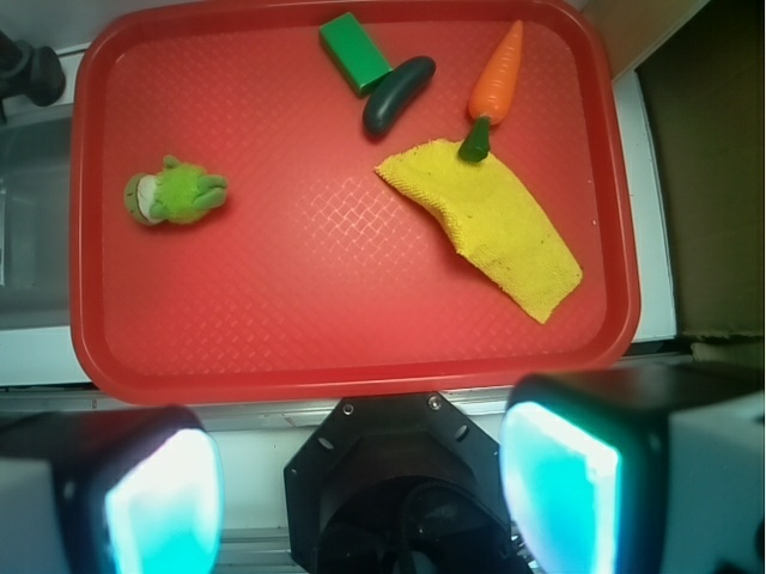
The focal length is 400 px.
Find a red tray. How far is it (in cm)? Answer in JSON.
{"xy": [109, 360], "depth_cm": 27.6}
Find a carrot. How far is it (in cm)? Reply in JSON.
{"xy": [499, 74], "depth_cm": 27.2}
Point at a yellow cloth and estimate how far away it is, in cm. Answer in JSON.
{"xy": [497, 220], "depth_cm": 26.4}
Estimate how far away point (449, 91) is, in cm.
29.5
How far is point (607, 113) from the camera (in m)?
0.281
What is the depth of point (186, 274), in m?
0.285
